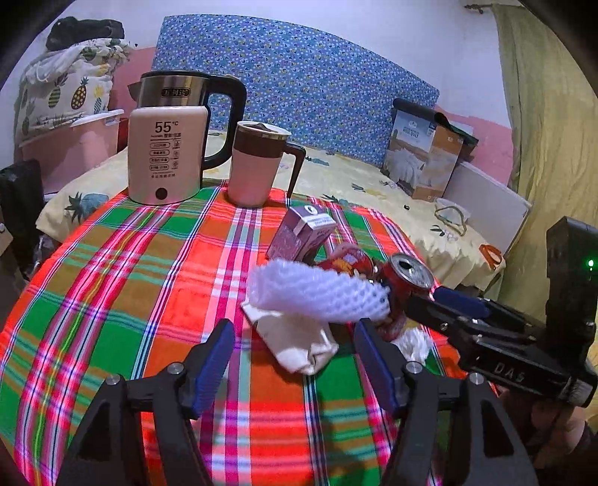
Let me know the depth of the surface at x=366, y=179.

116.0 centimeters

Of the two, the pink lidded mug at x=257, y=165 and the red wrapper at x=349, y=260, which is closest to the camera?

the red wrapper

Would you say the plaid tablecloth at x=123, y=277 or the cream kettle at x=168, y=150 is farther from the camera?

the cream kettle

